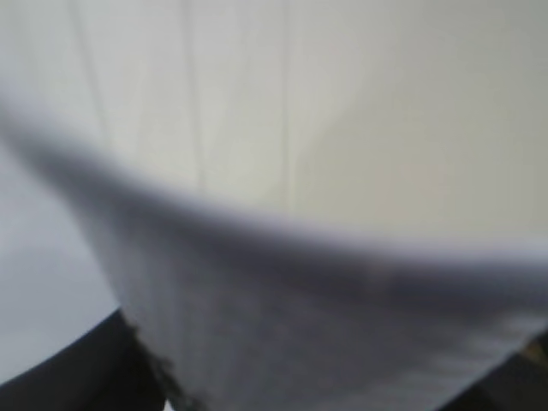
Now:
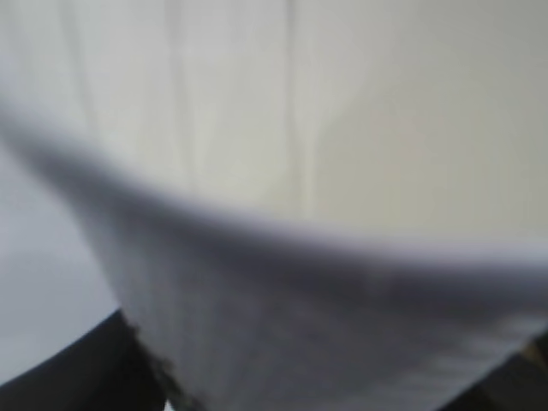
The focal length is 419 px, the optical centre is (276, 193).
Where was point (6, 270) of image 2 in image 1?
[12, 267]
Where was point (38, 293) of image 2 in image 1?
[44, 291]
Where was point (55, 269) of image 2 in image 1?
[61, 267]
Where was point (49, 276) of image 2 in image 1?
[55, 275]
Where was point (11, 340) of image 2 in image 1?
[17, 337]
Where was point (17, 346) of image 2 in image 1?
[23, 343]
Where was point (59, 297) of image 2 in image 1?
[65, 295]
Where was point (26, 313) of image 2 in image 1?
[32, 311]
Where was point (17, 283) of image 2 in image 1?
[23, 281]
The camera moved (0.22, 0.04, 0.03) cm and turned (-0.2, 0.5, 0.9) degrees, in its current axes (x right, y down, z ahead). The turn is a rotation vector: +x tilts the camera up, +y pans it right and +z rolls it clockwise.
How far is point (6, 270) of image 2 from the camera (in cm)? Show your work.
Same point in image 1: (12, 267)
Lens distortion: small
With the camera's turn undone = (12, 267) rotated by (0.2, -0.5, -0.9) degrees = (8, 270)
Parallax in x = 8 - 6 = 2 px, too small to triangulate
Estimated depth ≈ 34.0 cm
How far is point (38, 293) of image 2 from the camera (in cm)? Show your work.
Same point in image 1: (44, 291)
Lens distortion: small
With the camera's turn undone = (44, 291) rotated by (0.2, -0.5, -0.9) degrees = (41, 294)
Parallax in x = 41 - 38 = 3 px, too small to triangulate
Estimated depth ≈ 33.0 cm
